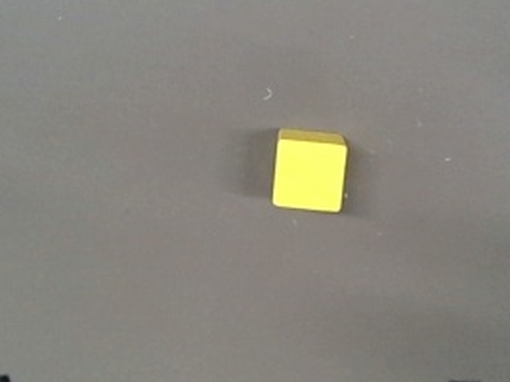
Depth of the yellow block seen at x=312, y=157 from the viewer? Round it. -> About 53cm from the camera.
I'd like to know the width of the yellow block seen at x=312, y=157. Round it. -> It measures about 5cm.
